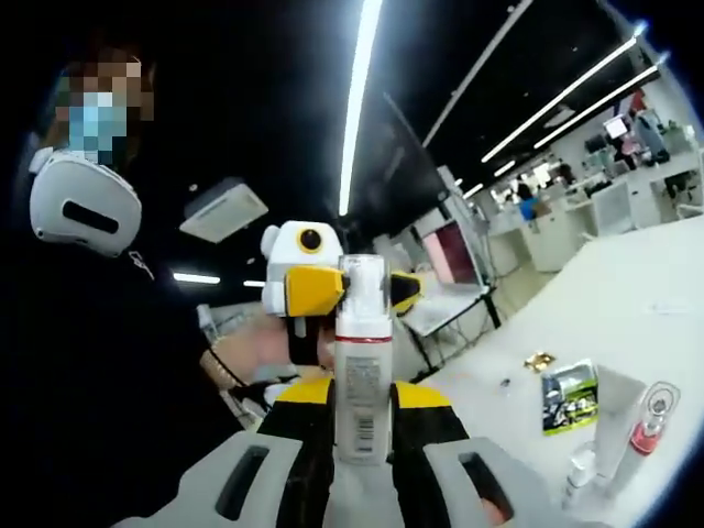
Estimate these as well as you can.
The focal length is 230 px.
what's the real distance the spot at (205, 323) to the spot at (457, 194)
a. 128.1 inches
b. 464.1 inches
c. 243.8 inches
c.
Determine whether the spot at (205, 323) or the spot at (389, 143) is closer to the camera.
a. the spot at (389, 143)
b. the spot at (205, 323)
a.
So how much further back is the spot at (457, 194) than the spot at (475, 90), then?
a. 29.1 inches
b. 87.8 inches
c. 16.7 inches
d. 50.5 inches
b.
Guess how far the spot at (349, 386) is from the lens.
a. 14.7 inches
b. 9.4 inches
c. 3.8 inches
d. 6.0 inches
c.
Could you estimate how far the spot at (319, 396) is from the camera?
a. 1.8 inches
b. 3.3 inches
b.
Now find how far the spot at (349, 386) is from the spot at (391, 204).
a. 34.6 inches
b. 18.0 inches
a.
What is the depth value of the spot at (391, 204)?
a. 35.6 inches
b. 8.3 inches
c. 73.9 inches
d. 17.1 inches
a.
